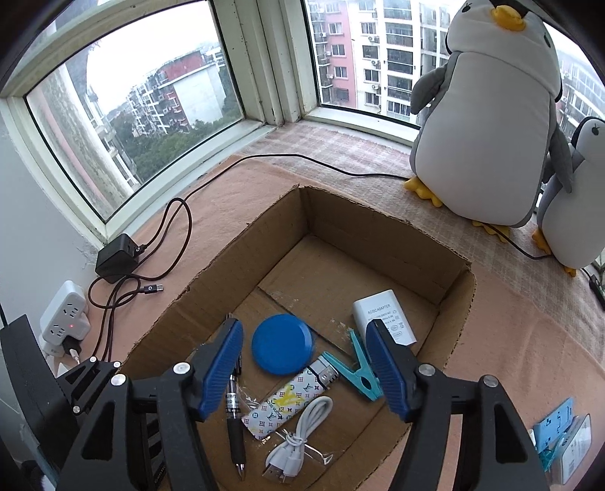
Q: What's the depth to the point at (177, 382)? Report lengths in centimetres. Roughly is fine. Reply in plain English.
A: It's roughly 6 cm from the lens.
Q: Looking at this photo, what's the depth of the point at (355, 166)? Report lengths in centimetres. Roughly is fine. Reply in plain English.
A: The camera is 32 cm from the point at (355, 166).
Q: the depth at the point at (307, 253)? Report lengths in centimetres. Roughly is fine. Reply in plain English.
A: It's 23 cm away.
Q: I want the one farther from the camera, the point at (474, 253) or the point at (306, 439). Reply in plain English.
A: The point at (474, 253) is the more distant one.
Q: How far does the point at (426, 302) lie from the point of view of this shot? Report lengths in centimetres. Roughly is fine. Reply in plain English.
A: 18 cm or so.
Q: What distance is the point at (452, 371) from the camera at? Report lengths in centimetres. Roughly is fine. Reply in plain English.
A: Around 15 cm.
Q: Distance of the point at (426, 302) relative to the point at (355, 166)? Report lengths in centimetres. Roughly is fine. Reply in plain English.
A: About 22 cm, straight-line.
